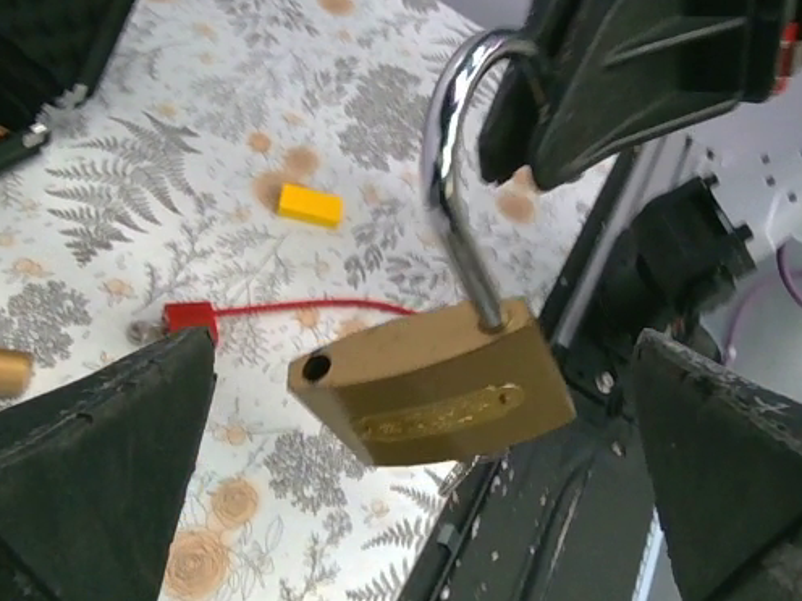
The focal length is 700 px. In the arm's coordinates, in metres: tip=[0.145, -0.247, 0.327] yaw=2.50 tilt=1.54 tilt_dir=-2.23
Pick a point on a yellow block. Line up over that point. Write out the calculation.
Yellow block: at (311, 207)
Where the gripper would land: (391, 382)
Gap right in the image ~ 0.009 m, ignoring height (the point only appears left of the landing spot because of the viewpoint)
Gap up in the image ~ 0.297 m
Image right, in the arm's axes = (cos(yaw), sin(yaw)) = (cos(2.50), sin(2.50)) = (-0.801, 0.598)
Image up, in the arm's axes = (-sin(yaw), cos(yaw)) = (-0.598, -0.801)
Move = gap right * image right + gap up * image up = 0.009 * (-0.801, 0.598) + 0.297 * (-0.598, -0.801) = (-0.185, -0.233) m
Target = tip + move = (0.145, -0.247) + (-0.185, -0.233) = (-0.040, -0.480) m
Distance to move = sqrt((-0.185)**2 + (-0.233)**2) = 0.298 m
Lined up already (within 0.02 m)? 0.298 >= 0.02, so no
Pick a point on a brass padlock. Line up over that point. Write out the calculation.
Brass padlock: at (435, 386)
Where the gripper would land: (391, 382)
Gap right in the image ~ 0.011 m
Gap up in the image ~ 0.001 m
Image right, in the arm's axes = (cos(yaw), sin(yaw)) = (cos(2.50), sin(2.50)) = (-0.801, 0.598)
Image up, in the arm's axes = (-sin(yaw), cos(yaw)) = (-0.598, -0.801)
Move = gap right * image right + gap up * image up = 0.011 * (-0.801, 0.598) + 0.001 * (-0.598, -0.801) = (-0.009, 0.006) m
Target = tip + move = (0.145, -0.247) + (-0.009, 0.006) = (0.136, -0.241) m
Distance to move = sqrt((-0.009)**2 + 0.006**2) = 0.011 m
Lined up already (within 0.02 m)? 0.011 < 0.02, so yes
